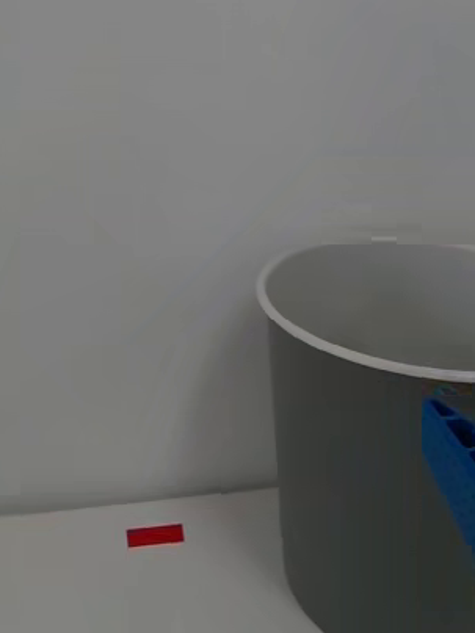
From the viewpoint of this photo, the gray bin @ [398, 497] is 36 cm away.
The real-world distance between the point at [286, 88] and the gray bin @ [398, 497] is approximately 28 cm.
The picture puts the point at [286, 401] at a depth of 39 cm.
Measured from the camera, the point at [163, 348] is 51 cm away.
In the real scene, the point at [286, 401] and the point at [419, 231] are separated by 20 cm, point to point.
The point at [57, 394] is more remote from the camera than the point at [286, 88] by 7 cm.
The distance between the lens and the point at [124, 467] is 55 cm.
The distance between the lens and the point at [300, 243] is 49 cm.
